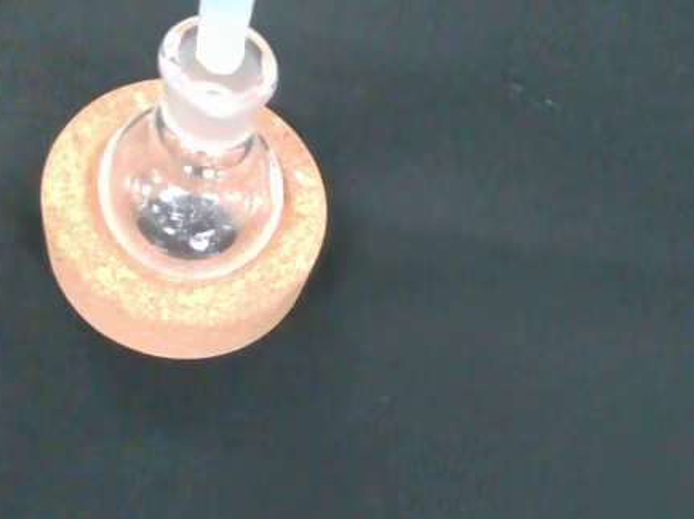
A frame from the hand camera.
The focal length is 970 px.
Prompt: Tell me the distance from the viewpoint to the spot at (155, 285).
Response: Approximately 27.0 centimeters.

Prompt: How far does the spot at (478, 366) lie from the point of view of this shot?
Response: Roughly 31.3 centimeters.

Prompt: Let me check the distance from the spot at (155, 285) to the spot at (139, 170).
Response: approx 3.1 centimeters

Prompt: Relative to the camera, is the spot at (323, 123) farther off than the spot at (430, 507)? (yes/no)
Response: yes

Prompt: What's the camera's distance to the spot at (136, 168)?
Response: About 27.0 centimeters from the camera.

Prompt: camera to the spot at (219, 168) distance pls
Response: The spot at (219, 168) sits about 25.9 centimeters away.

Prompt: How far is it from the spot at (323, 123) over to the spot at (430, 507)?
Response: About 13.3 centimeters, straight-line.

